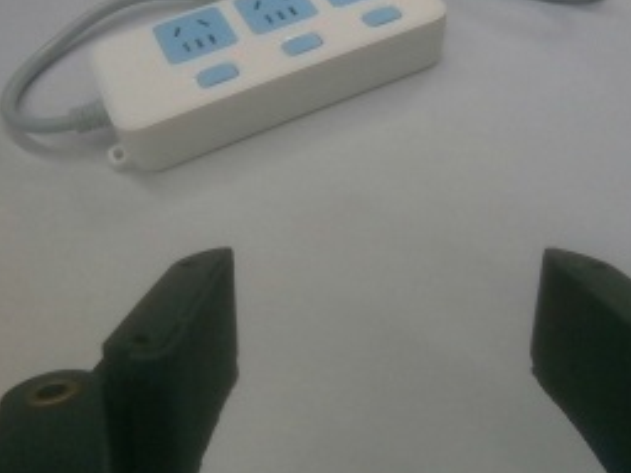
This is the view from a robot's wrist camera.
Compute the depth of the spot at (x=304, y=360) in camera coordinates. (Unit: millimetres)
198 millimetres
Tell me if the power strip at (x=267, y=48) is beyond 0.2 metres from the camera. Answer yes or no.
yes
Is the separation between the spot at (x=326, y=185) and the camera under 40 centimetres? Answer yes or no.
yes
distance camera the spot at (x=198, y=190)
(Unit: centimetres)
24.7 centimetres
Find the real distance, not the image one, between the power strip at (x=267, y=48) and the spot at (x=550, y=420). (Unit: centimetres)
19.8 centimetres
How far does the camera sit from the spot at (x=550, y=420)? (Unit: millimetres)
178 millimetres
